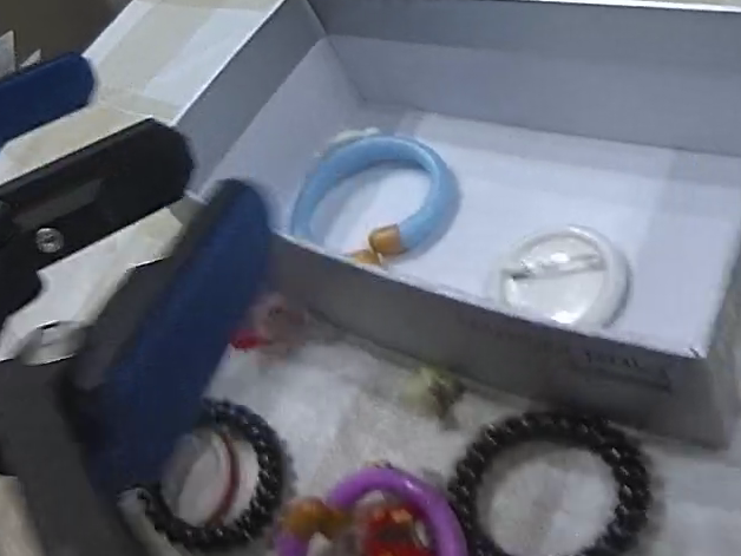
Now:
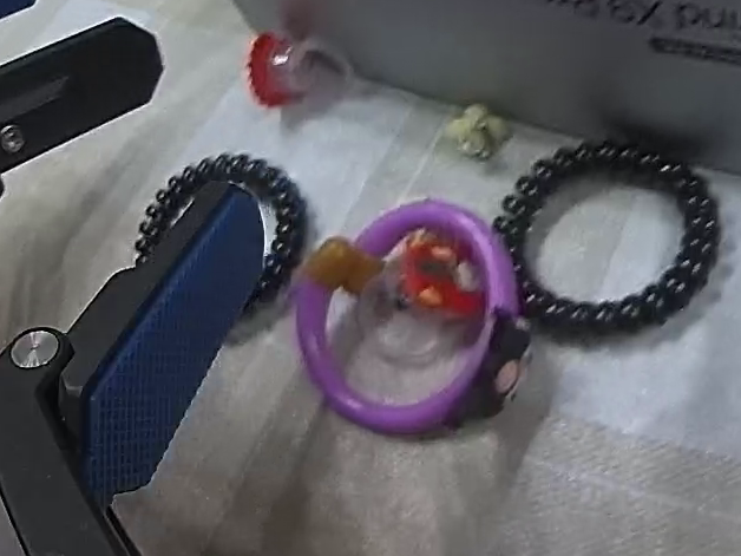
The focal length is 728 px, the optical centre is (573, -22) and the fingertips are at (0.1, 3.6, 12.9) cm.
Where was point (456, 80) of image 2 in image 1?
[408, 346]
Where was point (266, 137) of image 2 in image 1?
[243, 378]
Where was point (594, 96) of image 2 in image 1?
[535, 364]
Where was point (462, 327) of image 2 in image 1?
out of view
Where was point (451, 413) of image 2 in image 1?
out of view
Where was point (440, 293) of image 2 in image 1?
out of view
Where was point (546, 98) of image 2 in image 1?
[492, 363]
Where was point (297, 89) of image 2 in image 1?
[267, 336]
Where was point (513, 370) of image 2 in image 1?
out of view
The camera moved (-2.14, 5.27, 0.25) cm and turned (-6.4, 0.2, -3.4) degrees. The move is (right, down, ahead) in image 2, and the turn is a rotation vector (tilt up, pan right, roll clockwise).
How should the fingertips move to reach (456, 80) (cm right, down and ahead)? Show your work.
In image 1: (408, 346)
Lens distortion: too large to triangulate
Estimated depth ≈ 19.0 cm
Right of the camera = (x - centre x) × depth / focal length = (456 - 573) × 19.0 / 728 = -3.1 cm
Down from the camera = (y - centre y) × depth / focal length = (80 - (-22)) × 19.0 / 728 = 2.7 cm
Offset = (right, down, depth) - fingertips = (-3.1, 2.7, 19.0) - (0.1, 3.6, 12.9) = (-3.2, -0.9, 6.1) cm
Between the fingers? no
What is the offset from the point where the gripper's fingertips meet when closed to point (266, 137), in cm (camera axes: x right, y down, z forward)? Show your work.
In image 1: (243, 378)
Lens distortion: too large to triangulate
Estimated depth ≈ 20.5 cm
Right of the camera ≈ -9.4 cm
Down from the camera ≈ 4.9 cm
Offset = (right, down, depth) - fingertips = (-9.4, 4.9, 20.5) - (0.1, 3.6, 12.9) = (-9.5, 1.3, 7.6) cm
Between the fingers? no
